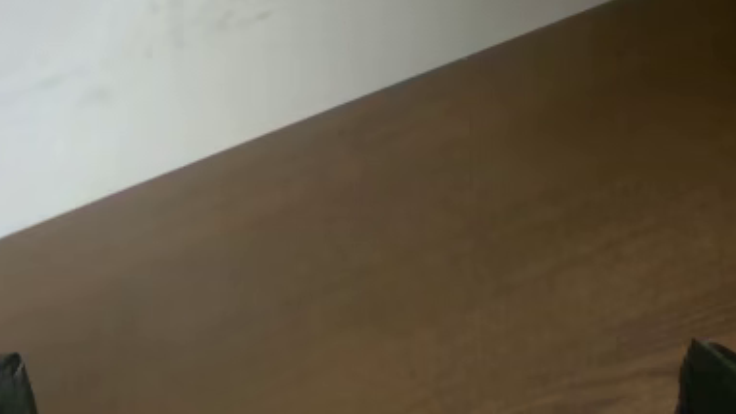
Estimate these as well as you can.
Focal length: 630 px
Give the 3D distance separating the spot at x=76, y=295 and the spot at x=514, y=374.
33.6cm.

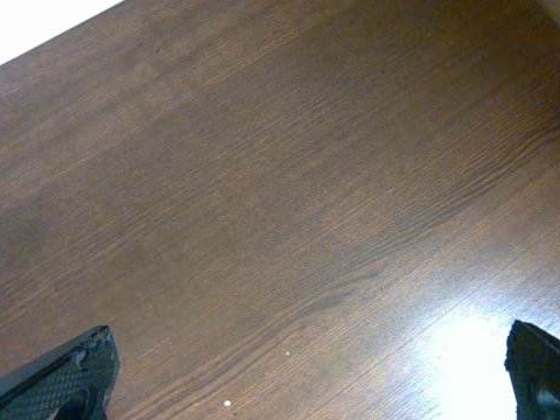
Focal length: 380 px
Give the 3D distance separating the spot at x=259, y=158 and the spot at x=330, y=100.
10.6cm.

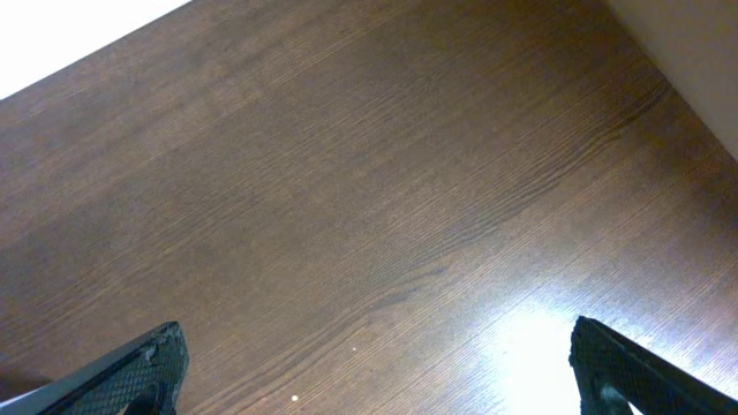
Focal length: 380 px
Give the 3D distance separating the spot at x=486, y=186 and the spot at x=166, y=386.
38.7cm.

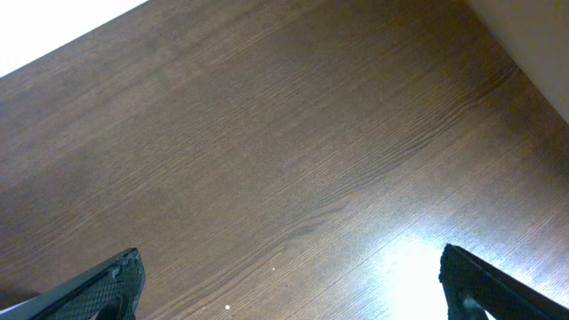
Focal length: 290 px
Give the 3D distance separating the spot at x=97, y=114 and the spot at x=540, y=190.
65.3cm.

